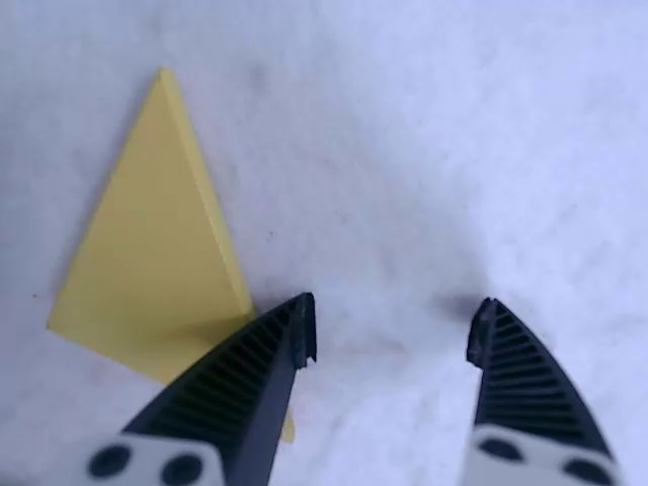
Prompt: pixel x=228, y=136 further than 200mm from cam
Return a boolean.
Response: false

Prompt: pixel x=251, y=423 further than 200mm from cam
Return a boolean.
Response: false

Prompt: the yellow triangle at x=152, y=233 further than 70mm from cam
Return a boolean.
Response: true

